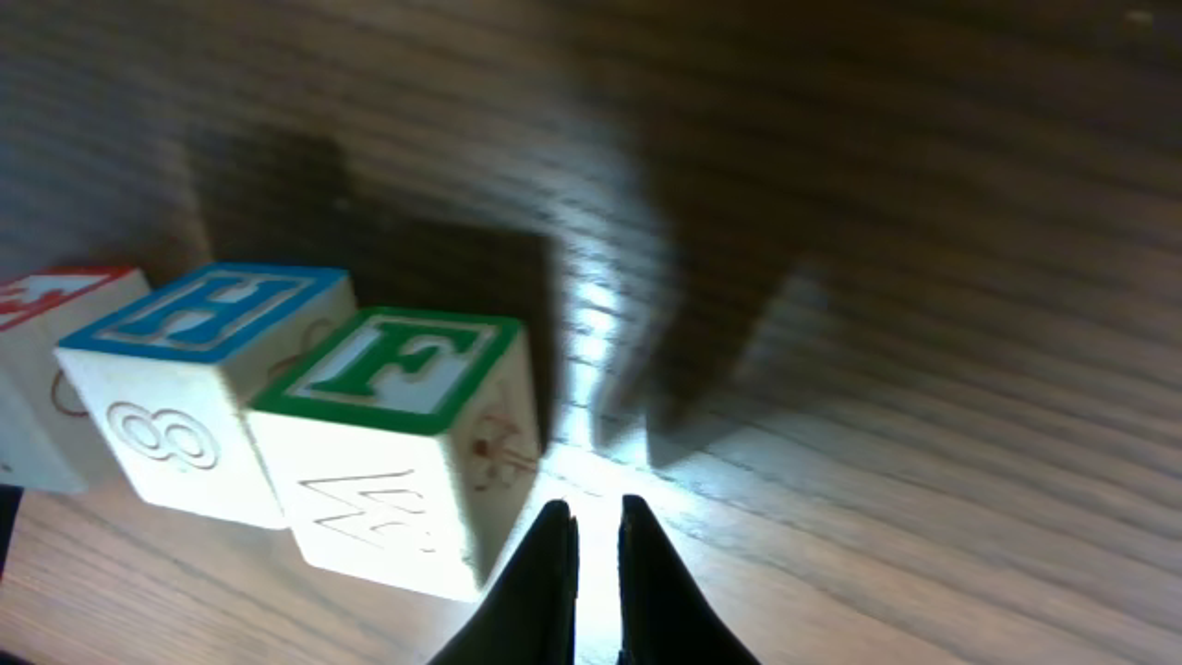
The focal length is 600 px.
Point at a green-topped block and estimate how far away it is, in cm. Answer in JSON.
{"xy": [396, 423], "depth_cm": 7.6}
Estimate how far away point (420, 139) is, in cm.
8.5
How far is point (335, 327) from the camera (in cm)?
9.7
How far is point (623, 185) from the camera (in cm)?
8.0
